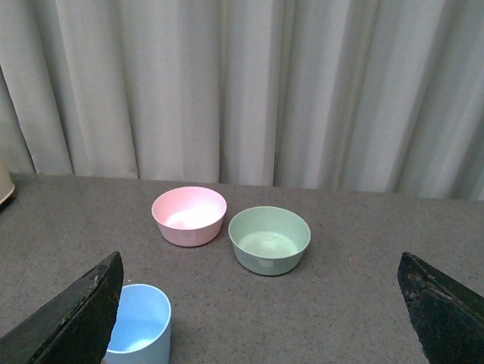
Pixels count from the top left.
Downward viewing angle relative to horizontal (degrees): 30 deg
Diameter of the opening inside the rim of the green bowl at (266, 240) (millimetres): 109 mm
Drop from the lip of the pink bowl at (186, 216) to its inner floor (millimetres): 43 mm
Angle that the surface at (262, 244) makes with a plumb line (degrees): 84 deg
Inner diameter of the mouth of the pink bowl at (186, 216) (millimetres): 115 mm
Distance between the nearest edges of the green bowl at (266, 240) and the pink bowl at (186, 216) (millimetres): 12 mm
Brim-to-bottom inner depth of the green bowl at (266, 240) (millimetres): 42 mm
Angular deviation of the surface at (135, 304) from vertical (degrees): 4 deg
